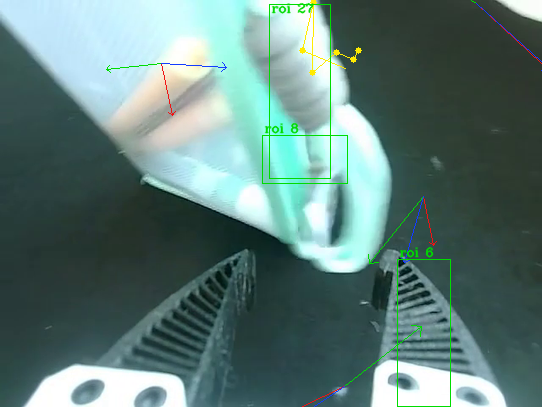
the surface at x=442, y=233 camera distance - 236 mm.
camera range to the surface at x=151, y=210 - 257 mm.
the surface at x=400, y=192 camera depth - 256 mm.
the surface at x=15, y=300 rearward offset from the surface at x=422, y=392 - 152 mm.
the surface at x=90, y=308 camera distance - 219 mm.
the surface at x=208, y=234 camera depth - 243 mm.
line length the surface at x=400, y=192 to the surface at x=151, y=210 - 167 mm.
